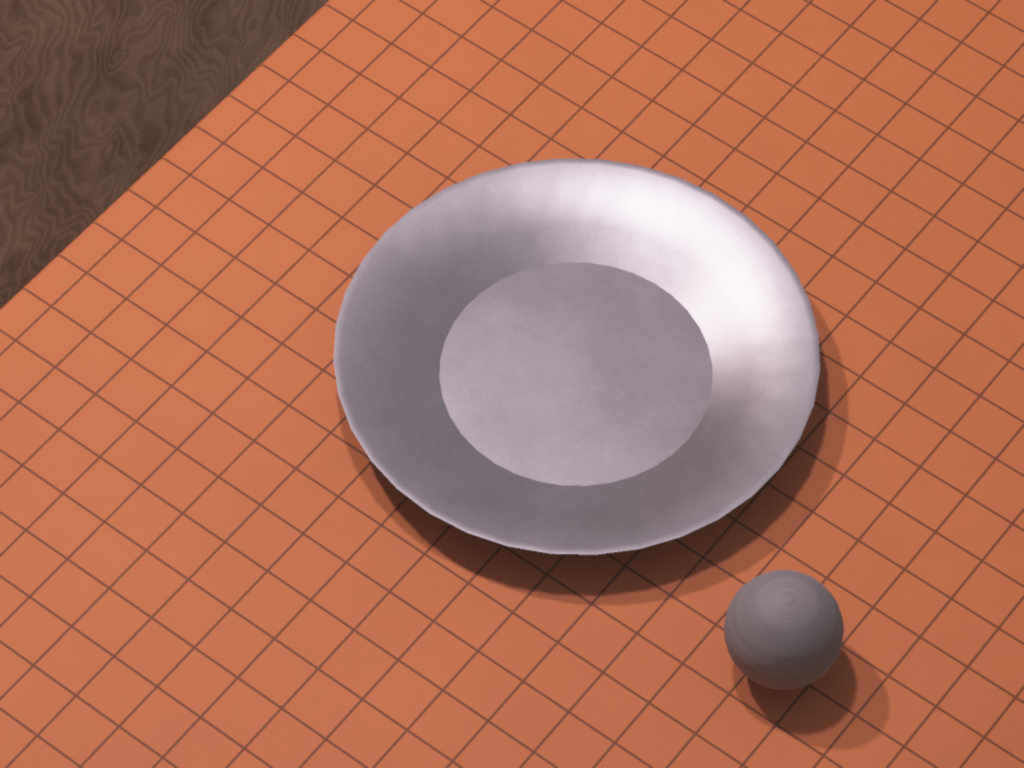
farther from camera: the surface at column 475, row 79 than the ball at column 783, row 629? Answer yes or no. yes
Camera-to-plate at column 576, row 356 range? 1.30 metres
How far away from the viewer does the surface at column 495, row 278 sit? 1.32 metres
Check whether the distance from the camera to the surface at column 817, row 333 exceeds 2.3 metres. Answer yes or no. no
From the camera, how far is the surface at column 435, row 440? 1.27 metres
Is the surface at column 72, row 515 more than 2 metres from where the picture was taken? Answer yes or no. no
